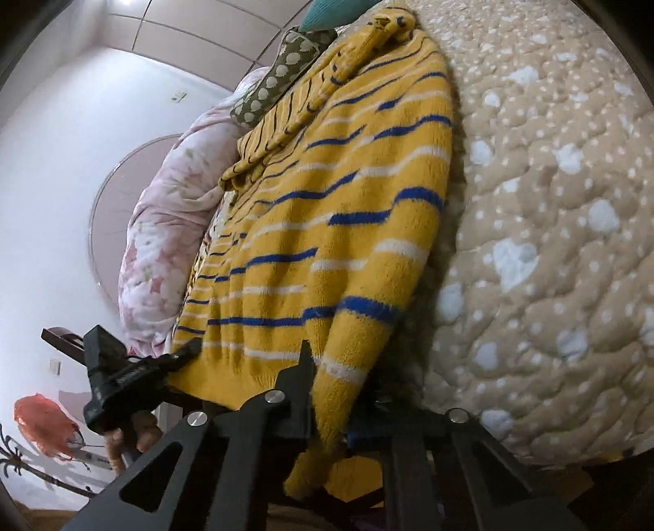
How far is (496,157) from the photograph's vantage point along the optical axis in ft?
0.245

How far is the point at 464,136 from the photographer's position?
0.089 meters

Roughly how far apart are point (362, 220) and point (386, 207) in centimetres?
1.2

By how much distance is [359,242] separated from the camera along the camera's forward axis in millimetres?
103

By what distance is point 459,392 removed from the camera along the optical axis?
0.074 m

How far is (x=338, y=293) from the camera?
103mm

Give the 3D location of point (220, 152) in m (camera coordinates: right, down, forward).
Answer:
(-0.327, -0.412, 0.674)

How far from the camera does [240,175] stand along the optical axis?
14.34 inches

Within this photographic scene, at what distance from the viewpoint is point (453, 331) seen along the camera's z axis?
8.0 cm

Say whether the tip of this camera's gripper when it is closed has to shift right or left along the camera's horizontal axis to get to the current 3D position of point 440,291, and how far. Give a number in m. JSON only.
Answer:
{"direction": "right", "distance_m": 0.043}

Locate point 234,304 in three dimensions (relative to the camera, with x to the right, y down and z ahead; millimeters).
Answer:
(-68, 17, 185)

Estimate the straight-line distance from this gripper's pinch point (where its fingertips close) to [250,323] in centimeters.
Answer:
5.5

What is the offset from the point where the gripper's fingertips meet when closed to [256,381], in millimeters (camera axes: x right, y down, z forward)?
(-42, 25, 14)

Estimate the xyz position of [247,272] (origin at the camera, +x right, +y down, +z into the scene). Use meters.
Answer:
(-0.053, -0.007, 0.171)

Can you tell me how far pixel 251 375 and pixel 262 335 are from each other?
1.17 inches

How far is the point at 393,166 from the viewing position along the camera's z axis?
9.7cm

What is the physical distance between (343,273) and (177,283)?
0.679 m

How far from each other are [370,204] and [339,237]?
20 mm

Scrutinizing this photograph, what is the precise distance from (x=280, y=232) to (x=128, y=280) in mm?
710

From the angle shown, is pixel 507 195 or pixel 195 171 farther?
pixel 195 171

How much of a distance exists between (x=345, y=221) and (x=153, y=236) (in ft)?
2.322

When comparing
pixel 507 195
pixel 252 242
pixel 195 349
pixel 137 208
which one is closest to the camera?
pixel 507 195

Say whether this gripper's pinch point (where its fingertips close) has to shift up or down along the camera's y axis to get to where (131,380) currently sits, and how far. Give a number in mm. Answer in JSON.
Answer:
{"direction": "down", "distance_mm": 66}

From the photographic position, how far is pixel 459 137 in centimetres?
9.1

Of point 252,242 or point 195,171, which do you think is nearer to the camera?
point 252,242

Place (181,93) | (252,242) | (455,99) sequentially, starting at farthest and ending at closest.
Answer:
(181,93) > (252,242) > (455,99)

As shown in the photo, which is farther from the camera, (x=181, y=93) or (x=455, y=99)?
(x=181, y=93)
